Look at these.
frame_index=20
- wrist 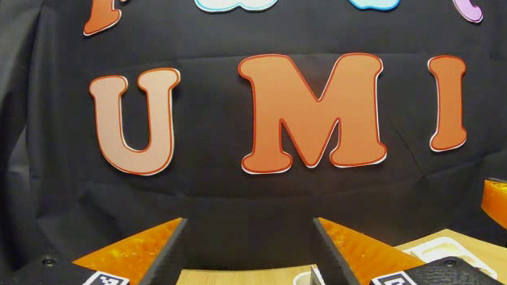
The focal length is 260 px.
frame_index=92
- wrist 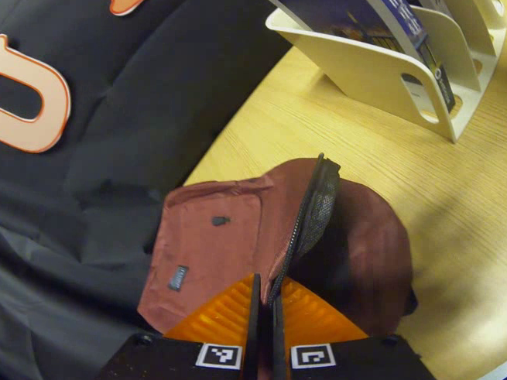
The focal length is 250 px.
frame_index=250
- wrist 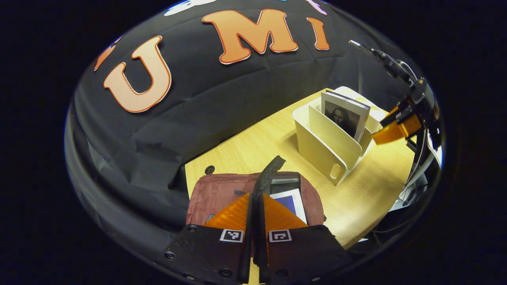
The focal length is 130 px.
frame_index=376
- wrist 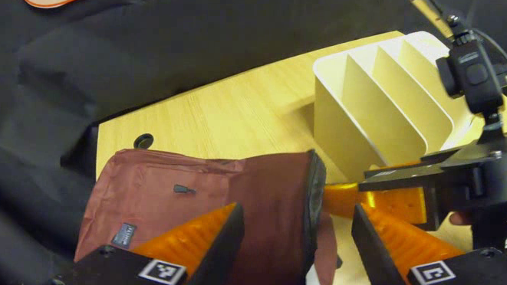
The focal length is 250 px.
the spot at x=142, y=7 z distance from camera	40.5 cm.
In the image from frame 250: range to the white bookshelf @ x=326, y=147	28.8 cm.
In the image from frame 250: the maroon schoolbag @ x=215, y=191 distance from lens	36.1 cm.
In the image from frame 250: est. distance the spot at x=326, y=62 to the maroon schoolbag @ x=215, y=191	98.6 cm.
